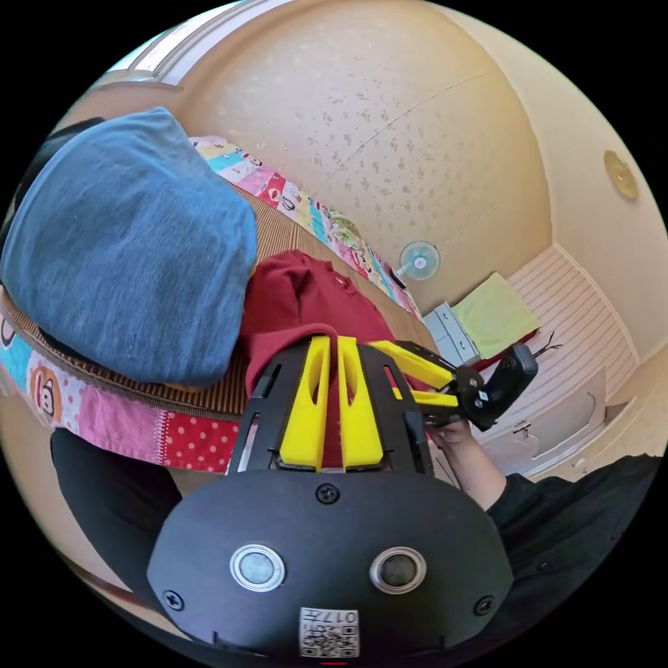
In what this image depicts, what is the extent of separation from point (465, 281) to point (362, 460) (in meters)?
3.368

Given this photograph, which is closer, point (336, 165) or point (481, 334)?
point (336, 165)

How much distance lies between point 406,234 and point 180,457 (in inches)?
95.19

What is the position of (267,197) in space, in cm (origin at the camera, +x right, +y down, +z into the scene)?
(-37.1, -76.8, 84.5)

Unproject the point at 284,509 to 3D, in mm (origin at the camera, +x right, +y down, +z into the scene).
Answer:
(-15, 47, 42)

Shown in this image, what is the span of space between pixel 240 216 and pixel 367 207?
1.828m

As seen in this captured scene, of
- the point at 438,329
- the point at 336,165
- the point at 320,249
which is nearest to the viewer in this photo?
the point at 320,249

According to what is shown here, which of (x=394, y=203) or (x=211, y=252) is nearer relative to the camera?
(x=211, y=252)

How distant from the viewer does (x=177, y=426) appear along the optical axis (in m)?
0.210

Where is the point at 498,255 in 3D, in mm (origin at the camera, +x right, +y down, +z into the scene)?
(2445, -1306, 2181)

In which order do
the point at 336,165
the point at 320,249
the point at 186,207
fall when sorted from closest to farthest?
the point at 186,207
the point at 320,249
the point at 336,165

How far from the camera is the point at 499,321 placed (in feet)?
7.384

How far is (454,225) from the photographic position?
1829mm

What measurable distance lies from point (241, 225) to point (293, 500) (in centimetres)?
33.3

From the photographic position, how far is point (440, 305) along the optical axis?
2874 mm

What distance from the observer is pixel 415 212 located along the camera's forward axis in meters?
1.714

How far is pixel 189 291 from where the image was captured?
14.8 centimetres

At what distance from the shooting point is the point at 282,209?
0.898m

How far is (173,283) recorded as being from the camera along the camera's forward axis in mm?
134

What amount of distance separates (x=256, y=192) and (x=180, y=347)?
105.5cm

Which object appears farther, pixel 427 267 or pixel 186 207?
pixel 427 267

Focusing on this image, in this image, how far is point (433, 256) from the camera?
174.7cm

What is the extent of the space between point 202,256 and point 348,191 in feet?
6.196
